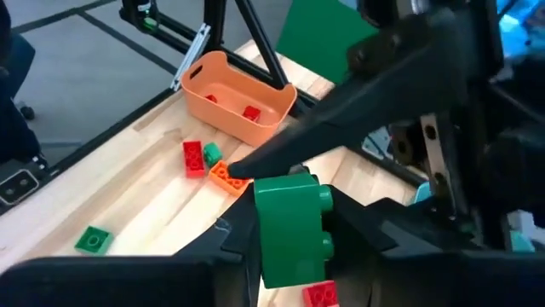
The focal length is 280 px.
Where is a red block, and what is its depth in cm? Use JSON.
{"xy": [193, 160], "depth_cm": 47.4}
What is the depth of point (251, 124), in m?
0.485
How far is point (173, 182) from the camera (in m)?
0.467
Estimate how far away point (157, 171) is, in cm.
47.3
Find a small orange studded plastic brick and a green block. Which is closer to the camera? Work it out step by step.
Small orange studded plastic brick: at (235, 186), depth ≈ 46.2 cm
Green block: at (294, 199), depth ≈ 8.3 cm
Depths: 8.3 < 46.2
Closer to the camera: green block
